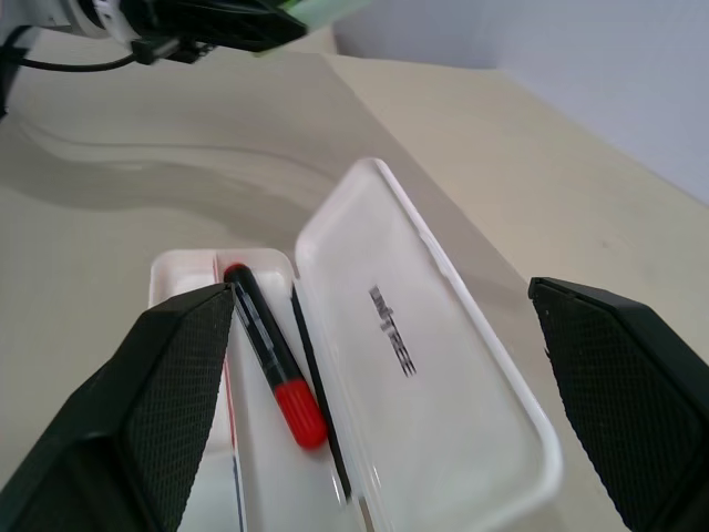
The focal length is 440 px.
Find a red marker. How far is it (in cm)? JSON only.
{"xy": [291, 390], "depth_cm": 23.1}
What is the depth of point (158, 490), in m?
0.063
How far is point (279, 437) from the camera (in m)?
0.229
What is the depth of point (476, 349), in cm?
17.1
